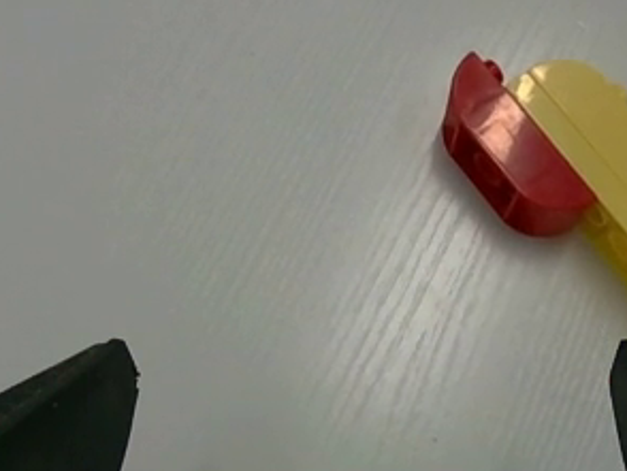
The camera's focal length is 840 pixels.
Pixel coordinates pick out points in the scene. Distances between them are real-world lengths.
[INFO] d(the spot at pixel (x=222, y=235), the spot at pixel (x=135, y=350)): 1.9 inches
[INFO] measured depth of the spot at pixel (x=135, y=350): 11.0 inches
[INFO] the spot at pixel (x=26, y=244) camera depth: 11.5 inches
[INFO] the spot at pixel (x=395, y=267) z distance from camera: 11.1 inches
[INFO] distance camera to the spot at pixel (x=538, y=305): 10.8 inches
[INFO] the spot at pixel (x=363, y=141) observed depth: 11.6 inches
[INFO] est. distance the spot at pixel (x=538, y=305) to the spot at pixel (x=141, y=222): 5.4 inches
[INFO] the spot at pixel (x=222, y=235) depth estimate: 11.4 inches
